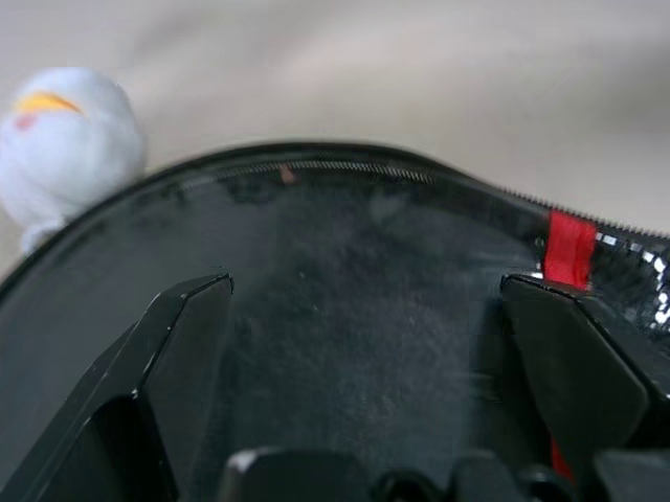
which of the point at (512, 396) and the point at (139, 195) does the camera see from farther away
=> the point at (139, 195)
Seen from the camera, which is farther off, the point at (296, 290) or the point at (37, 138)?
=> the point at (37, 138)
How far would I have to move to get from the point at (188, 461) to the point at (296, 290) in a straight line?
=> 54 mm
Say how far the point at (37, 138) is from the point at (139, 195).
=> 48 mm
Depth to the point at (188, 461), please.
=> 70 mm
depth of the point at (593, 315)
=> 72 mm
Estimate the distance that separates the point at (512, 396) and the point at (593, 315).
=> 33 mm
